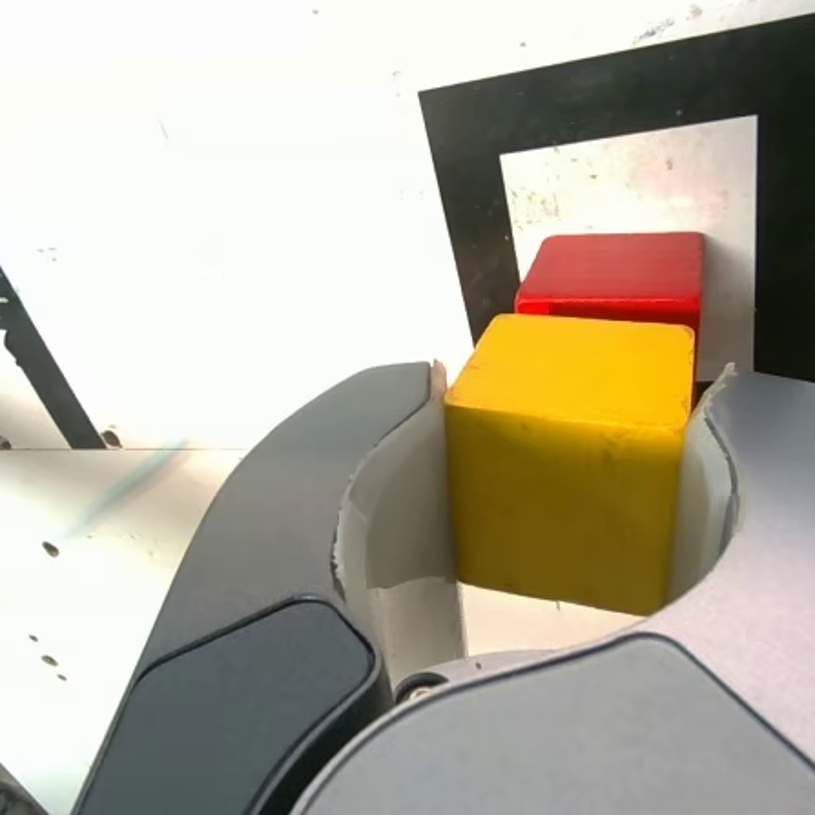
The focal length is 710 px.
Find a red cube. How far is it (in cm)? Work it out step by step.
Location: (626, 278)
Opposite edges: (533, 264), (701, 283)
Size in pixels = √((701 - 533)² + (283 - 264)²) = 169 px
Real size ≈ 4.0 cm
Distance from the camera = focal length · real size / size in pixels = 710 · 4.0 / 169 = 16.8 cm
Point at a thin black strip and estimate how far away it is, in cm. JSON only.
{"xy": [13, 314], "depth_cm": 26.7}
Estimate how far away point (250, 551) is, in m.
0.08
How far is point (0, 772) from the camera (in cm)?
278.5
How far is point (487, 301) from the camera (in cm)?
20.8
